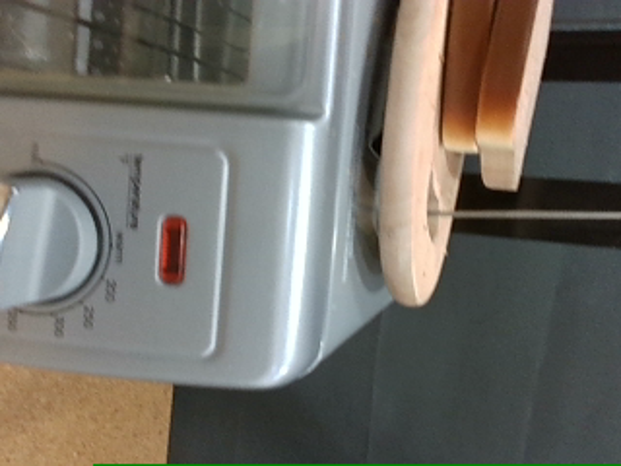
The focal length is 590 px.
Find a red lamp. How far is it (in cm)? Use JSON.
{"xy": [171, 249], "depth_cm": 16.3}
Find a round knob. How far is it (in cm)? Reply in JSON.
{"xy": [49, 243], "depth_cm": 15.7}
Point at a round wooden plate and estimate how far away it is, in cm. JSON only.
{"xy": [412, 195], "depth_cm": 17.4}
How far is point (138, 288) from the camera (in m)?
0.164
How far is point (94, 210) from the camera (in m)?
0.163
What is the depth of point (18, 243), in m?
0.150
